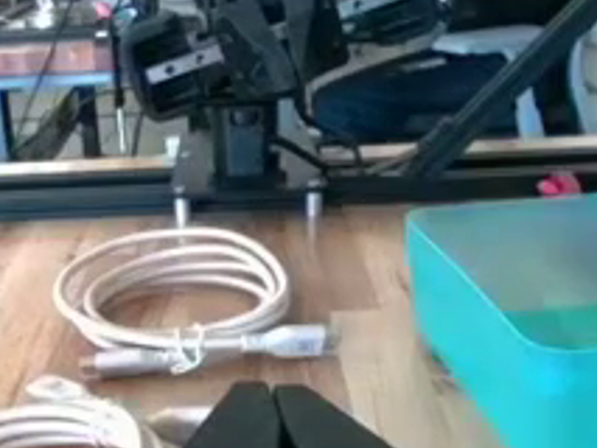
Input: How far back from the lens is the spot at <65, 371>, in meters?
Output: 0.506 m
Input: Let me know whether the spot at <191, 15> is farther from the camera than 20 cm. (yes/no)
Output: Yes
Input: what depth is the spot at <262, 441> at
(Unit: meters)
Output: 0.087 m
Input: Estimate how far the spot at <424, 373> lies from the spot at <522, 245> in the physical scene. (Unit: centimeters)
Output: 13.2 cm
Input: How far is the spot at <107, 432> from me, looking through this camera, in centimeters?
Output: 42.5 cm
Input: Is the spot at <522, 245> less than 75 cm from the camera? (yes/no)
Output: Yes
